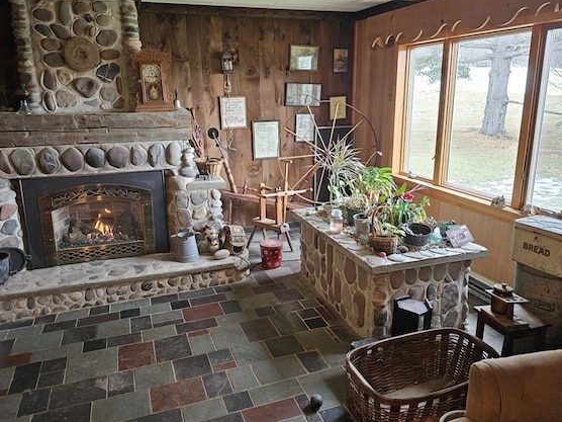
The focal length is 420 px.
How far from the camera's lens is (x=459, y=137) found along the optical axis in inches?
158

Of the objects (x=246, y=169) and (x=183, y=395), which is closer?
(x=183, y=395)

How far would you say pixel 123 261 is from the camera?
372 cm

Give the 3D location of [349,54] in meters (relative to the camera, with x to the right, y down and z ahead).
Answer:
(0.84, -1.94, 5.21)

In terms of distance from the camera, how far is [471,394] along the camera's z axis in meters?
1.59

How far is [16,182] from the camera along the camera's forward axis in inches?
134

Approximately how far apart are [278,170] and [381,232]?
8.54 feet

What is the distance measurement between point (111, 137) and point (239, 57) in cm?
192

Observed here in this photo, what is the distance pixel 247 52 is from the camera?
15.7 feet

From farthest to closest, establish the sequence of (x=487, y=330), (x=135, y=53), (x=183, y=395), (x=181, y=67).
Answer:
(x=181, y=67), (x=135, y=53), (x=487, y=330), (x=183, y=395)

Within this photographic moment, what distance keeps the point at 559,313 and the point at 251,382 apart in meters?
1.85

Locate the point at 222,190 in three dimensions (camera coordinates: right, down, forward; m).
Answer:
(-0.67, -0.23, 4.83)

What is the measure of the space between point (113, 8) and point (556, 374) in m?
3.92

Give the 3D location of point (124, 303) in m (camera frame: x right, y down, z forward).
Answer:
(-1.27, 0.75, 3.44)

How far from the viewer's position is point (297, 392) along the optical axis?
2382mm

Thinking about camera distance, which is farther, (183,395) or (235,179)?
(235,179)

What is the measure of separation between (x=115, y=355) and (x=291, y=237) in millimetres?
2528

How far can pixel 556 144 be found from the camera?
3117 millimetres

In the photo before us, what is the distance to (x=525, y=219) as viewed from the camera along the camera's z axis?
107 inches

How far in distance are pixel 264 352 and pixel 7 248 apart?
2.27 metres

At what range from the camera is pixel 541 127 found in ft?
10.5

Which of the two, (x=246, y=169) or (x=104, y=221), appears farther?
(x=246, y=169)

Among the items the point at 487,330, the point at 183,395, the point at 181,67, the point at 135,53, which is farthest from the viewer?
the point at 181,67
